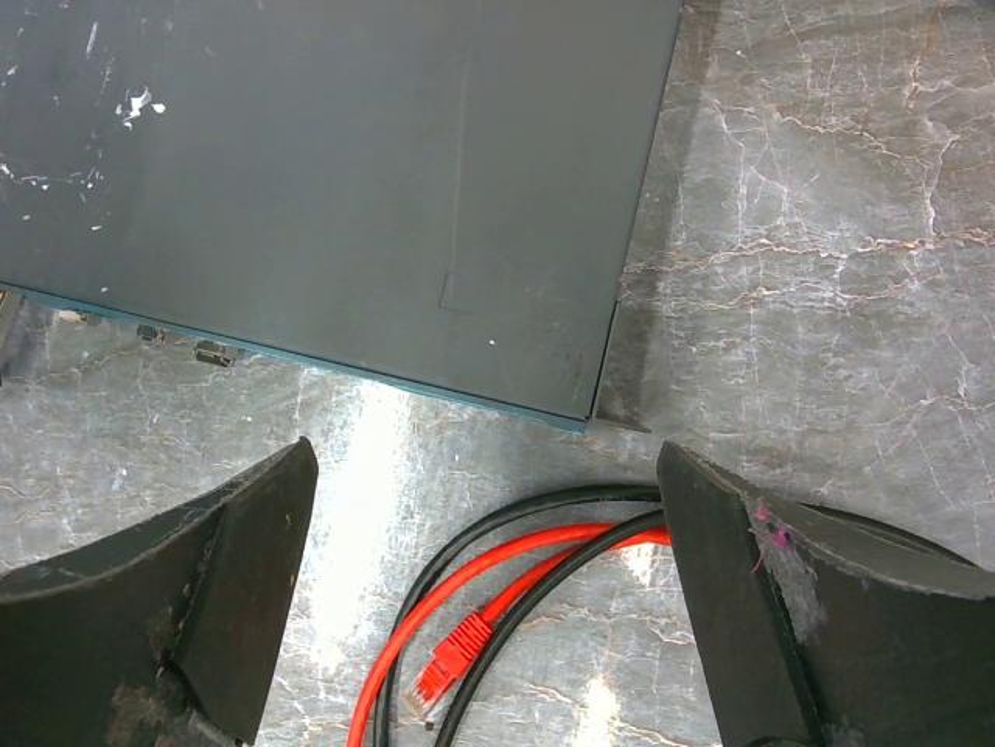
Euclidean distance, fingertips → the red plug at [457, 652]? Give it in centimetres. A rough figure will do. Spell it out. twelve centimetres
